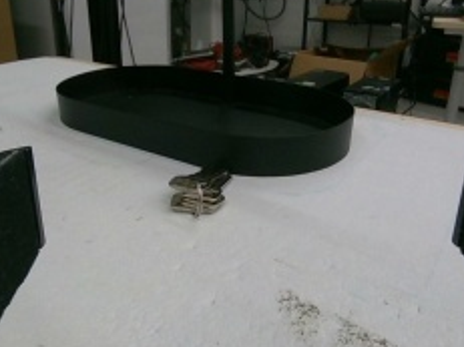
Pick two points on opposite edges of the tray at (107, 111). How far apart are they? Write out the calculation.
Real span ≈ 25.3 cm
Edge pixels: (59, 99), (348, 140)
Span in the image = sqrt((348 - 59)^2 + (140 - 99)^2) = 292 px
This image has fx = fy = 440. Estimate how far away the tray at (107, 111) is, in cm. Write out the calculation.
Depth = focal length * real span / span in the image = 440 * 25.3 / 292 = 38.1 cm
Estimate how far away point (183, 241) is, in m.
0.235
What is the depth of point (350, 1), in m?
2.928
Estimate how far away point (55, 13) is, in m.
1.729
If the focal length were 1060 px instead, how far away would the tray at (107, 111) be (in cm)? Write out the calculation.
Depth = focal length * real span / span in the image = 1060 * 25.3 / 292 = 91.8 cm
